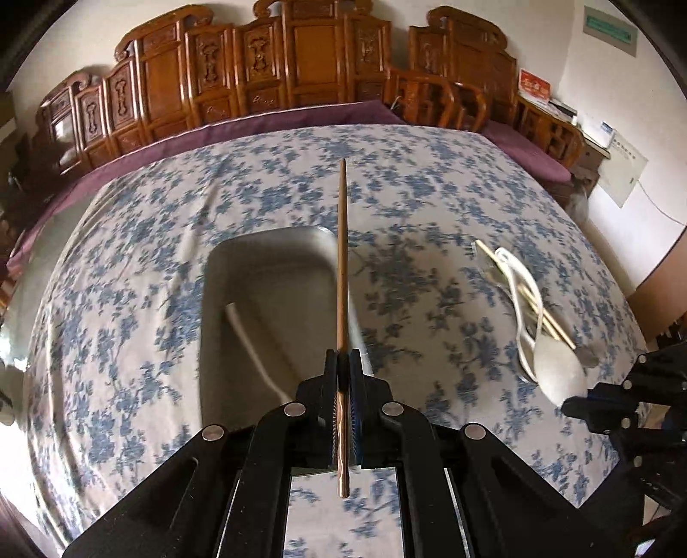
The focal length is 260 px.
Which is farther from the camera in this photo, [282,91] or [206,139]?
[282,91]

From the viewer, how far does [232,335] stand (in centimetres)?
22.8

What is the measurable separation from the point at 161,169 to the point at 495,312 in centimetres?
66.8

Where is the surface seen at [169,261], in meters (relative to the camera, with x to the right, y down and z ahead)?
(-0.224, -0.040, 0.288)

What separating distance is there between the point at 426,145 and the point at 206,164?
460 mm

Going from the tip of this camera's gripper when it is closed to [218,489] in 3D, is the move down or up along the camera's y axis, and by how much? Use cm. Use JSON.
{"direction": "down", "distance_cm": 1.7}

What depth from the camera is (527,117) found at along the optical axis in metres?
0.95

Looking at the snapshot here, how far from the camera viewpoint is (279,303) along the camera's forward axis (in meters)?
0.26

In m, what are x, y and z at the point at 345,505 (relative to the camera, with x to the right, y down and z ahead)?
(0.001, 0.166, 0.156)

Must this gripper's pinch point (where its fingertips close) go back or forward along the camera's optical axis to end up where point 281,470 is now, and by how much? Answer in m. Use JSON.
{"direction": "back", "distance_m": 0.075}

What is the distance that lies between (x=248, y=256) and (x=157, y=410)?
182 mm

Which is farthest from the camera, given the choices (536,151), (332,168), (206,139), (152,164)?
(536,151)

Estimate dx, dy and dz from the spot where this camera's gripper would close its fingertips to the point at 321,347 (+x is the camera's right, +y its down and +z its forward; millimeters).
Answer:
(-19, 15, 104)

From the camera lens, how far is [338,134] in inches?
19.64

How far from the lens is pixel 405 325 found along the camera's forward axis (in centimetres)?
25.0

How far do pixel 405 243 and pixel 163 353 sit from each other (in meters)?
0.30

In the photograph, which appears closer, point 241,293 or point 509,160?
point 241,293

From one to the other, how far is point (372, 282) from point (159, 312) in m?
0.24

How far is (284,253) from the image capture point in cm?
26.3

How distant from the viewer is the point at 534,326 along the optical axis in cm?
24.9

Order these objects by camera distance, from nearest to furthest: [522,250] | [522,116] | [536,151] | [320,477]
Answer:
[320,477] < [522,250] < [536,151] < [522,116]

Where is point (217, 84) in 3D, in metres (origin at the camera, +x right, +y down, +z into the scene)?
(-0.544, -0.900, 0.779)

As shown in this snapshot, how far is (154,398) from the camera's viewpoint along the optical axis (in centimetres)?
19.2

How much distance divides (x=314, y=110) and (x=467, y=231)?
915mm

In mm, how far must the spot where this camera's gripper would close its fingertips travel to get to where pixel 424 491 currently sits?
86

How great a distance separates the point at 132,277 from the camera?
0.890 feet

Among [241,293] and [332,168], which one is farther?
[332,168]
